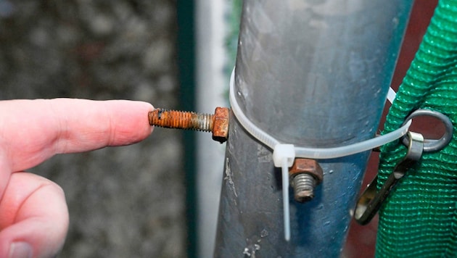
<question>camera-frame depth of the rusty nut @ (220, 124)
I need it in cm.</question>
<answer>29.9 cm</answer>
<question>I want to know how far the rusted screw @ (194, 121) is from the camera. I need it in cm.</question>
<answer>30.9 cm</answer>
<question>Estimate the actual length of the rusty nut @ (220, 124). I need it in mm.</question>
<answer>14 mm</answer>
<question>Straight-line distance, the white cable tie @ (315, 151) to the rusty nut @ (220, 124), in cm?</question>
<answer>4.9 cm</answer>
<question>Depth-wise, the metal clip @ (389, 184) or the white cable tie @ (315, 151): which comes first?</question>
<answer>The white cable tie</answer>
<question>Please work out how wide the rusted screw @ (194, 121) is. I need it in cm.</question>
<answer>0.7 cm</answer>
